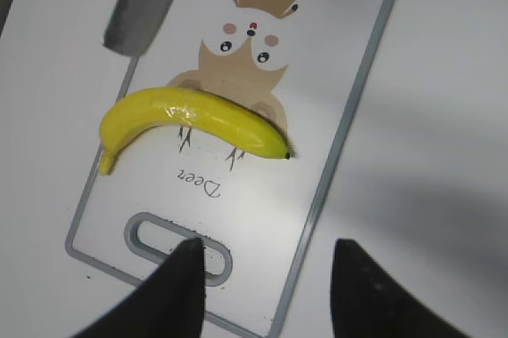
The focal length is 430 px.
Q1. how much further does the gripper need to advance to be level with the banana seen at x=149, y=108
A1. 0.270 metres

Q2. left or right of the gripper, the banana seen at x=149, y=108?
A2. Left

